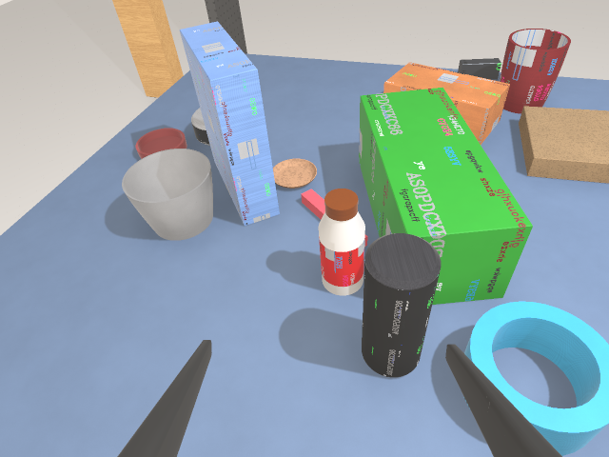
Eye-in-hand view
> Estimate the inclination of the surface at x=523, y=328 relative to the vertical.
~0°
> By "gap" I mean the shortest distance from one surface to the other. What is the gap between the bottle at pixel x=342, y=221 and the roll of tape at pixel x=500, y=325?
~11.8 cm
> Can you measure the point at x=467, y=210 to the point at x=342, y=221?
~11.0 cm
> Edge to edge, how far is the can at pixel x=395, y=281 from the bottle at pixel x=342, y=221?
~4.8 cm
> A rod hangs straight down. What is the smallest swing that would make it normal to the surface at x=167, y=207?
~83°
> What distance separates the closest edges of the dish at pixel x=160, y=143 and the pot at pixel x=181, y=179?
~9.4 cm
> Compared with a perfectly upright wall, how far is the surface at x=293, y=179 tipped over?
~90°
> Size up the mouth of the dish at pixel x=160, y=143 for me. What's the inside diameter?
~6.7 cm
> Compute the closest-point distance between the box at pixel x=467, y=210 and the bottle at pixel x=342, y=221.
~2.8 cm
